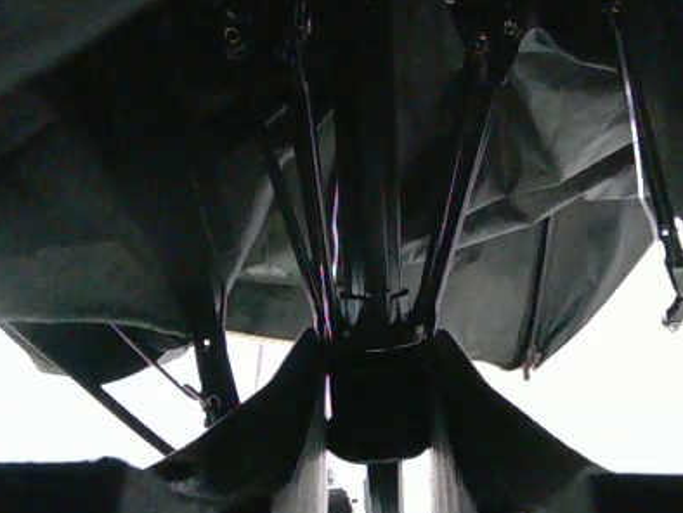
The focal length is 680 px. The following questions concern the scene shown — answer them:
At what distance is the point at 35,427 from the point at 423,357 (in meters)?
0.745

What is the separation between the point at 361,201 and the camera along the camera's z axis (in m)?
0.126

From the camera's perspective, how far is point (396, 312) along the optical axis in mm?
130

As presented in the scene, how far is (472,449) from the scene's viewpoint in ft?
0.270

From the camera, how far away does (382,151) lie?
0.123 metres

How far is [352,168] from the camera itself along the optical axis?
125mm

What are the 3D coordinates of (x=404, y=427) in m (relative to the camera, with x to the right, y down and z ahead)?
(0.012, 0.032, 0.128)

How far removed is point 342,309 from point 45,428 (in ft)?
2.413

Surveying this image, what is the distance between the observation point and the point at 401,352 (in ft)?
0.427

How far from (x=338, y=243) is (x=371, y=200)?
11mm

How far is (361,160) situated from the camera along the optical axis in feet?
0.407

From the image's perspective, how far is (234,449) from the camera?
8.4 cm

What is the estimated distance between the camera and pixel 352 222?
0.127m

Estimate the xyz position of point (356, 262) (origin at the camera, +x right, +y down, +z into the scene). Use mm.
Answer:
(3, 1, 128)

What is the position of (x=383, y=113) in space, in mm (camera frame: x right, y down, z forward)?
(8, -26, 122)
